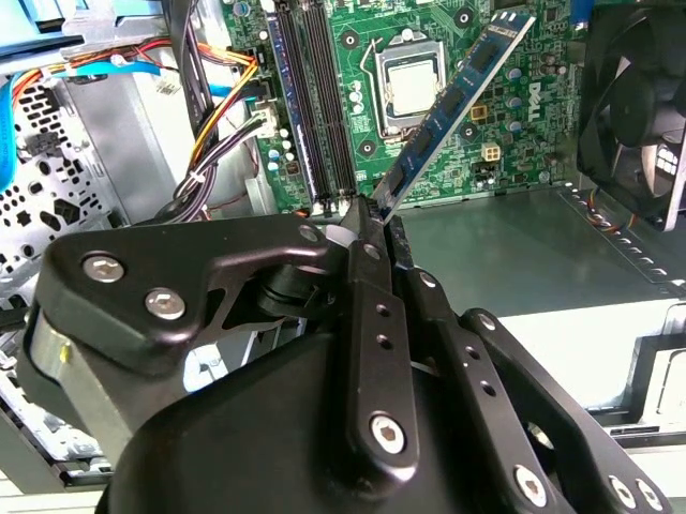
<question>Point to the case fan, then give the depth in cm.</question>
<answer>(643, 119), 19.6 cm</answer>
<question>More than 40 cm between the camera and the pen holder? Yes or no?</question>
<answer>This image doesn't seem to have a pen holder in it.</answer>
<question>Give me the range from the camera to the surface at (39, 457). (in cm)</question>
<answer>approx. 26.8 cm</answer>
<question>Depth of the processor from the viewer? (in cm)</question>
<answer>approx. 29.1 cm</answer>
